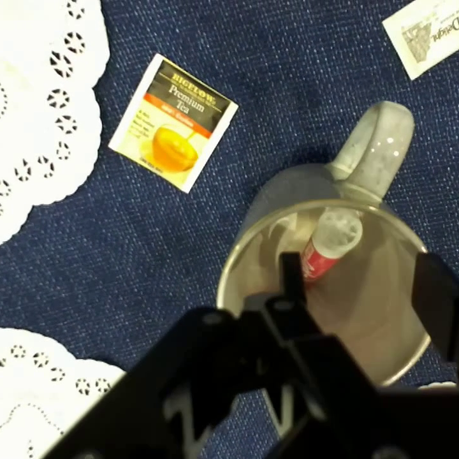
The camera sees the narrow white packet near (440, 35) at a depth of 269 millimetres.
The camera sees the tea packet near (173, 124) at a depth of 284 millimetres.
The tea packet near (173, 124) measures 57 millimetres across.
